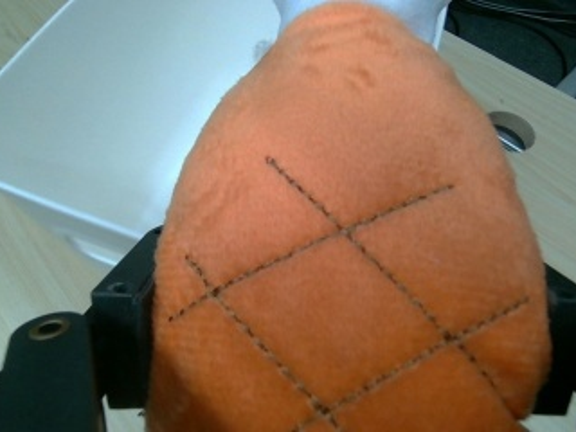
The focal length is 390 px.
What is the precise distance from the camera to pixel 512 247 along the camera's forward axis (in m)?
0.063

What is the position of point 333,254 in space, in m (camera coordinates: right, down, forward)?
(0.007, 0.006, 0.063)

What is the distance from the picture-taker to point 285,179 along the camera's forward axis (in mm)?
64

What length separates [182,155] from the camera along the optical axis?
338 mm

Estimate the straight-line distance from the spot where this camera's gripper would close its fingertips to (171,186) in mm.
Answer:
235

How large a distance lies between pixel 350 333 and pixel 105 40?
254 millimetres

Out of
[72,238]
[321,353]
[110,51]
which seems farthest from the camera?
[110,51]

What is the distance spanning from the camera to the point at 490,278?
0.061 meters

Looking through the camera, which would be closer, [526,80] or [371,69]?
[371,69]

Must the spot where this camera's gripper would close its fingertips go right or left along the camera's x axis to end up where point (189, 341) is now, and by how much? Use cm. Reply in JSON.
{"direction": "left", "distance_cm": 2.3}

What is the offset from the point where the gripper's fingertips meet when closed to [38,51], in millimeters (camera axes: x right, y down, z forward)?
(-136, -92, 86)

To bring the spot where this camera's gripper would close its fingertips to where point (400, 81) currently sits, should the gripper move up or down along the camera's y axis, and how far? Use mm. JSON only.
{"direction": "up", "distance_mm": 30}

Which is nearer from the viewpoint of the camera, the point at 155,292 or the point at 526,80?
the point at 155,292

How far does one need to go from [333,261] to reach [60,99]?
8.80 inches

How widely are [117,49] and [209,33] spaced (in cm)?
10.8

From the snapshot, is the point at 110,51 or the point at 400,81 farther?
the point at 110,51

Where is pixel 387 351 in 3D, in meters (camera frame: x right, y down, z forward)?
(0.015, 0.021, 0.061)

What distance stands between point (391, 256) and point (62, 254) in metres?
0.306

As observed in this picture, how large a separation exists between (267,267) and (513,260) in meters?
0.039

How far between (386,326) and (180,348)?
34 mm

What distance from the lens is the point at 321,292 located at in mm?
62

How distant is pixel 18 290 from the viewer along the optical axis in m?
0.284

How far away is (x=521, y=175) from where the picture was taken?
33.6 centimetres

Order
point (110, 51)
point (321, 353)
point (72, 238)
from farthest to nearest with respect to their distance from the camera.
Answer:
point (110, 51) → point (72, 238) → point (321, 353)

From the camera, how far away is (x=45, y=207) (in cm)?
14.9

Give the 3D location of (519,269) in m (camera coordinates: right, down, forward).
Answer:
(0.037, 0.008, 0.063)

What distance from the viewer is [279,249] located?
6.3 centimetres
